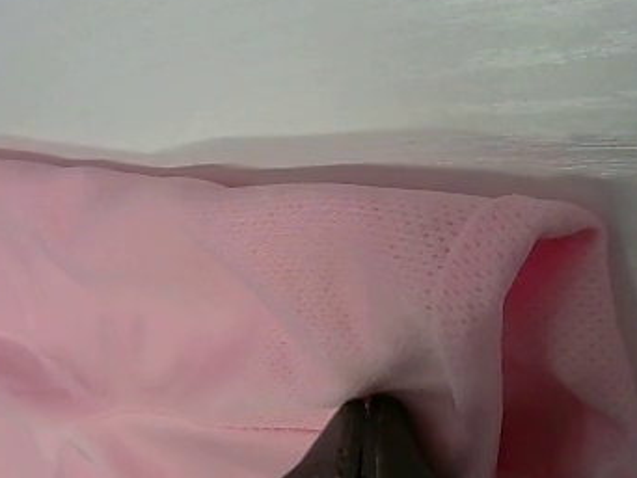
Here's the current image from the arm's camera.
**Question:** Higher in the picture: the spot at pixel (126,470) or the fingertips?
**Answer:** the fingertips

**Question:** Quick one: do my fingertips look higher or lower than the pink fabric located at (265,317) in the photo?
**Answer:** lower

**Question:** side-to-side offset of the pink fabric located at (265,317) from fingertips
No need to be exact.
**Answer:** left: 2 cm

